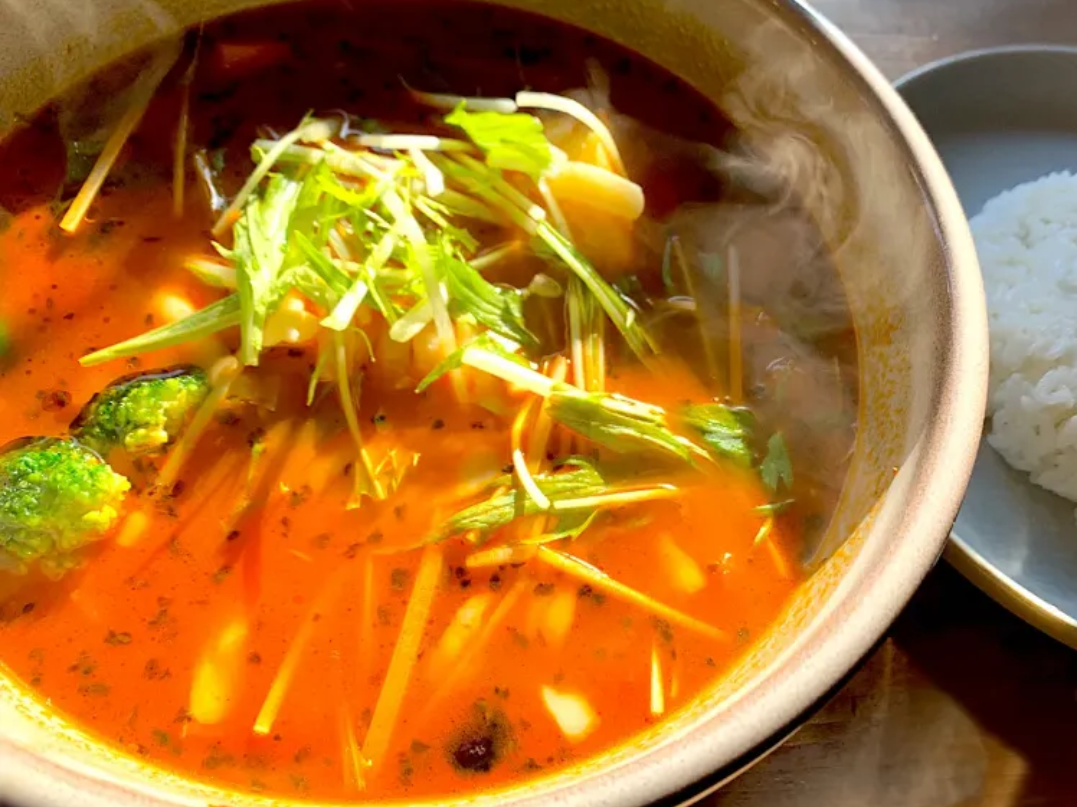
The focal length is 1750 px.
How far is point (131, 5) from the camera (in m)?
0.36
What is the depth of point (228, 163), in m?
0.37
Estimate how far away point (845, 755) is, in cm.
34.0
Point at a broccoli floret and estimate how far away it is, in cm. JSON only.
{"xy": [141, 410], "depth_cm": 32.4}
